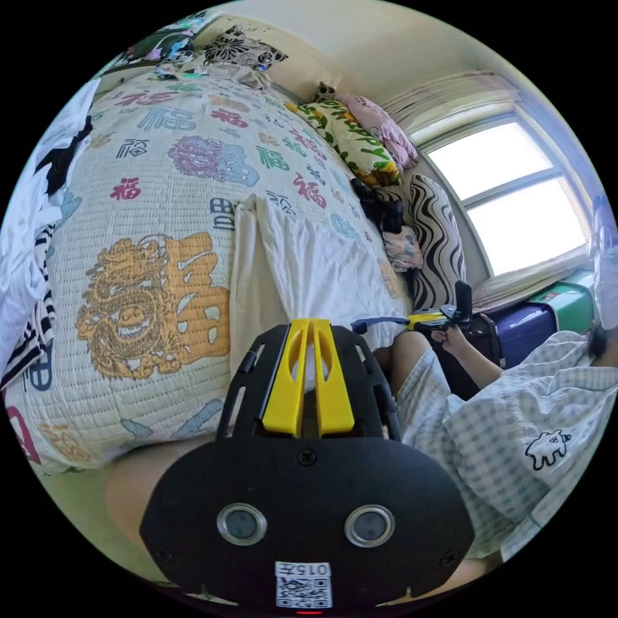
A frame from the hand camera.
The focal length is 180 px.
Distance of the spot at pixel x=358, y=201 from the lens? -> 84.9 cm
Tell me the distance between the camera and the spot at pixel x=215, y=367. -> 21.3 cm
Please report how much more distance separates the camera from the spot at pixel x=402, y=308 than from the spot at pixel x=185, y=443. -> 60.4 cm
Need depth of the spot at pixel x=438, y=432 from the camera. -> 30.9 cm
